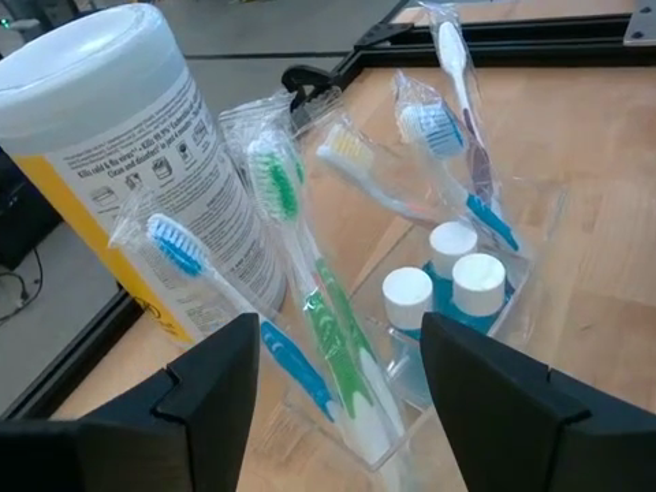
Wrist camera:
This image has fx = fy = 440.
Sideways and up-down adjustment to point the claw at the brush near (x=343, y=151)?
(A) 0.008 meters right / 0.032 meters up
(B) 0.008 meters right / 0.032 meters down
(A) 0.008 meters right / 0.032 meters up
how far is the blue-bristled toothbrush near (x=176, y=243) in front of gripper along the direction its pointing
(A) 0.064 meters
(B) 0.114 meters
(A) 0.064 meters
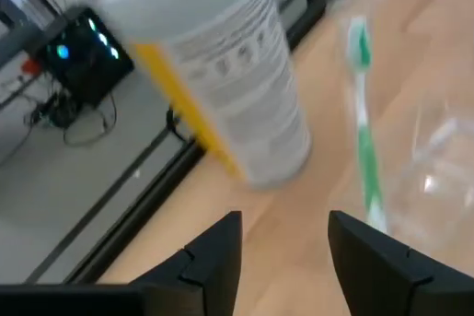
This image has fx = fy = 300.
Sideways and up-down adjustment to point the claw at the green toothbrush near (x=359, y=41)?
(A) 0.049 meters right / 0.066 meters up
(B) 0.049 meters right / 0.066 meters down
(C) 0.049 meters left / 0.066 meters up
(D) 0.049 meters left / 0.066 meters down
(A) 0.049 meters right / 0.066 meters up
how far is the green toothbrush near (x=359, y=41) in front of gripper along the direction its pointing
(A) 0.141 meters
(B) 0.088 meters
(B) 0.088 meters
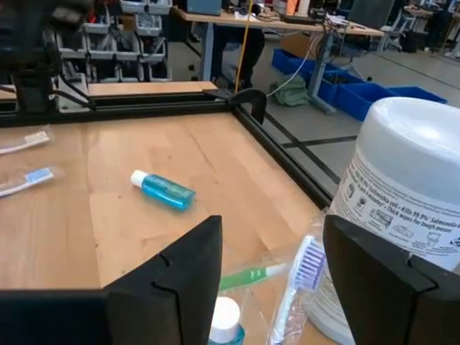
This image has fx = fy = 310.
Sideways and up-down adjustment to point the claw at the white cap near (x=225, y=319)?
(A) 0.022 meters right / 0.101 meters down
(B) 0.022 meters right / 0.101 meters up
(C) 0.022 meters left / 0.101 meters down
(D) 0.022 meters left / 0.101 meters up
(C) 0.022 meters left / 0.101 meters down
how far is the container near (x=438, y=172) in front of gripper along the direction its pointing
(A) 0.043 meters
(B) 0.025 meters
(C) 0.014 meters
(D) 0.075 meters
(D) 0.075 meters
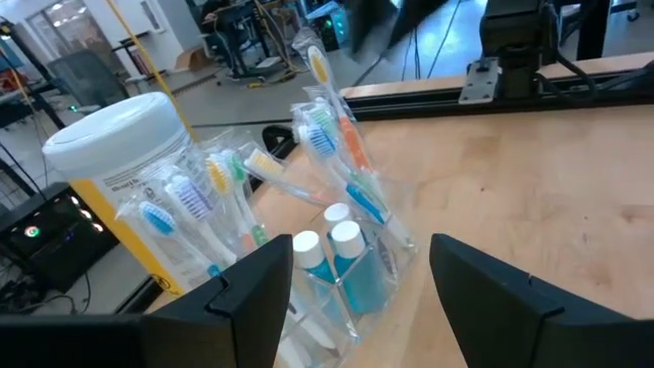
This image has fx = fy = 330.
how far is the toothbrush near (x=260, y=163) in front of gripper along the direction its pointing
(A) 0.132 meters
(B) 0.081 meters
(A) 0.132 meters
